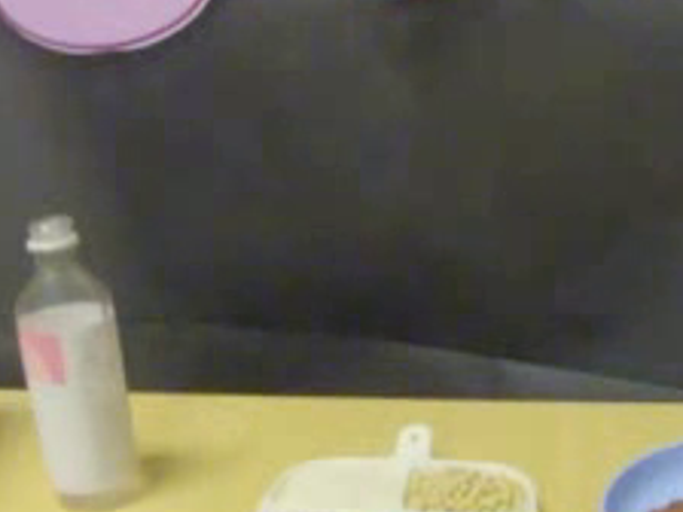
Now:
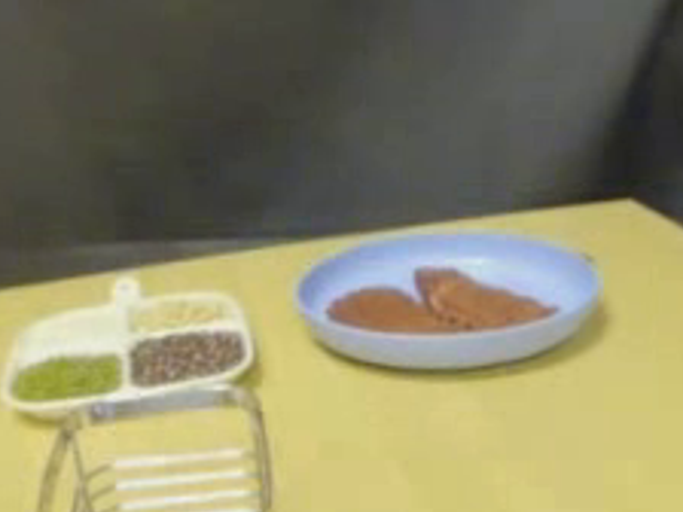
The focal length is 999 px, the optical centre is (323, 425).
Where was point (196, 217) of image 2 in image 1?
[537, 333]
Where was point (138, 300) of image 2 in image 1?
[424, 459]
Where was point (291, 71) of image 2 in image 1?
[669, 187]
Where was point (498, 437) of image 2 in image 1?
out of view
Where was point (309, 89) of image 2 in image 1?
out of view
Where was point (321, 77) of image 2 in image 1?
out of view
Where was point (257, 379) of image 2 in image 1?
out of view
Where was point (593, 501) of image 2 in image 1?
out of view
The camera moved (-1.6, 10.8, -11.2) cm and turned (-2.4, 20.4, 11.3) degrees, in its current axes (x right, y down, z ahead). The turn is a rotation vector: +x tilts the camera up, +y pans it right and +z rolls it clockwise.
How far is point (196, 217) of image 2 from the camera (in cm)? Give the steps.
Same point in image 1: (537, 333)
Lens distortion: too large to triangulate
Depth ≈ 92.4 cm
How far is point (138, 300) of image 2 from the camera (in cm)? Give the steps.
Same point in image 1: (424, 459)
Lens distortion: too large to triangulate
Depth ≈ 71.4 cm
